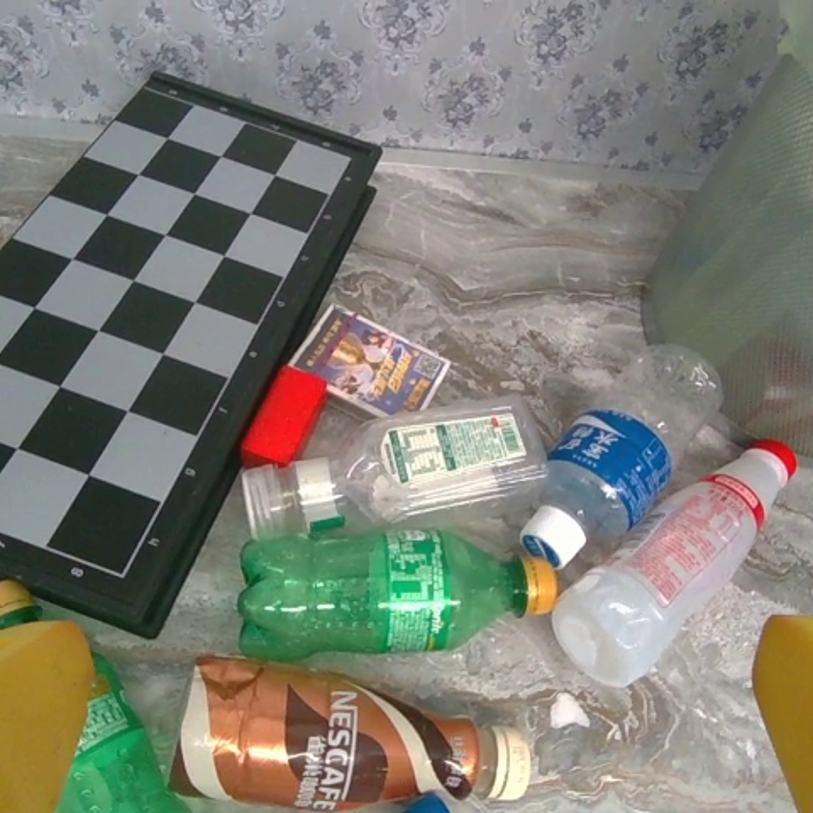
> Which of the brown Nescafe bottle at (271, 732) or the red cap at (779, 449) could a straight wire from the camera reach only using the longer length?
The red cap.
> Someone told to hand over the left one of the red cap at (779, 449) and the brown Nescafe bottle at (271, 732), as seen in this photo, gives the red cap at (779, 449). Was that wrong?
Yes.
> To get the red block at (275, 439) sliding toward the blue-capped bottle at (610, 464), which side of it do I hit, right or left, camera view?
Left.
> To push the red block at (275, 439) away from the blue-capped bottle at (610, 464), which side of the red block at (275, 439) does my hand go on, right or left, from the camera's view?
Right.
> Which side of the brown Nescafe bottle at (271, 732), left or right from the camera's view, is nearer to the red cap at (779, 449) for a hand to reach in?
Right.
